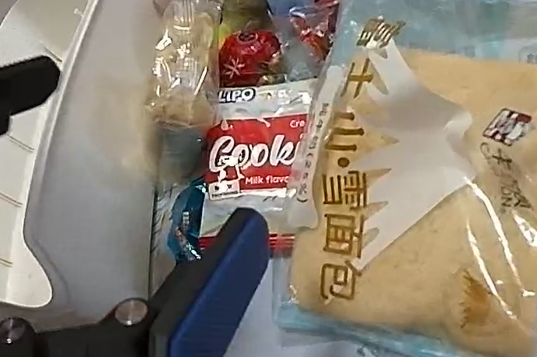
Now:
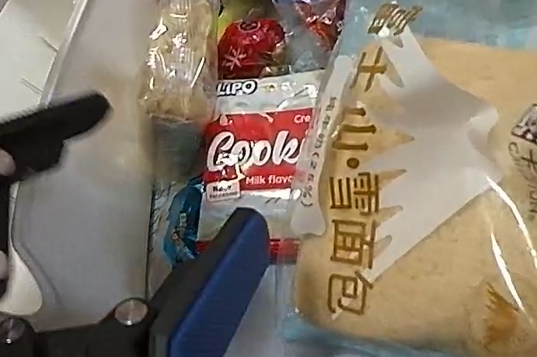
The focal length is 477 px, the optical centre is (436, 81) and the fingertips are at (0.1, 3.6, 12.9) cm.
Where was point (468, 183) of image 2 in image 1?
[446, 180]
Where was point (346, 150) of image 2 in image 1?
[337, 151]
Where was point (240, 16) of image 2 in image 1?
[238, 28]
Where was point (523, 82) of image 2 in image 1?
[497, 90]
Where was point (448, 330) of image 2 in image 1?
[430, 313]
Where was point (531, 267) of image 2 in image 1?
[503, 255]
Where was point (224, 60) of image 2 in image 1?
[224, 69]
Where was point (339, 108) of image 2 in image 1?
[331, 113]
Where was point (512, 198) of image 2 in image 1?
[486, 193]
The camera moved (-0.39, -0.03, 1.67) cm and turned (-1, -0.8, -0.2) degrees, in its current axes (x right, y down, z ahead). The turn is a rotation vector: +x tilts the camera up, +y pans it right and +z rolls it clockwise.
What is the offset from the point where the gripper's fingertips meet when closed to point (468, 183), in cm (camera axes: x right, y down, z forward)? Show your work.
Match in image 1: (446, 180)
Lens distortion: small
Corrected for the turn = (446, 180) rotated by (1, 0.8, 0.2) degrees = (452, 171)
Shift in x = 452 - 468 = -16 px
Pixels from centre = 452 - 436 = 16 px
Depth = (focal length * move right - pixels from centre * move ahead) / shift = (477 * (-0.39) - 16 * 1.67) / (-16) = (-186.03 - 26.72) / (-16) = -212.75 / (-16) = 13.3 cm
Right of the camera = (x - centre x) * depth / focal length = (468 - 436) * 13.3 / 477 = 0.9 cm
Down from the camera = (y - centre y) * depth / focal length = (183 - 81) * 13.3 / 477 = 2.8 cm
From the fingertips = (right, down, depth) - fingertips = (0.9, 2.8, 13.3) - (0.1, 3.6, 12.9) = (0.8, -0.8, 0.4) cm
Between the fingers? maybe
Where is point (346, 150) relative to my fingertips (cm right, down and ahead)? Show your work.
Match in image 1: (337, 151)
Lens distortion: small
Corrected for the turn = (337, 151) rotated by (1, 0.8, 0.2) degrees = (344, 142)
Shift in y = 142 - 150 = -8 px, too small to triangulate
Estimated depth ~ 13.9 cm
Right of the camera = (x - centre x) * depth / focal length = (346 - 436) * 13.9 / 477 = -2.6 cm
Down from the camera = (y - centre y) * depth / focal length = (150 - 81) * 13.9 / 477 = 2.0 cm
From the fingertips = (right, down, depth) - fingertips = (-2.6, 2.0, 13.9) - (0.1, 3.6, 12.9) = (-2.7, -1.6, 1.0) cm
Between the fingers? maybe
